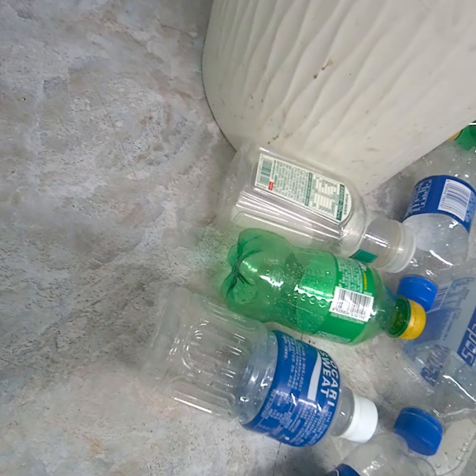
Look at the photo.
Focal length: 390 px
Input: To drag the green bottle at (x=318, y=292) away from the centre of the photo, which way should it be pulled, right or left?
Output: right
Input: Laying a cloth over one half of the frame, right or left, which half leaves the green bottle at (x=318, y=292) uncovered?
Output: left
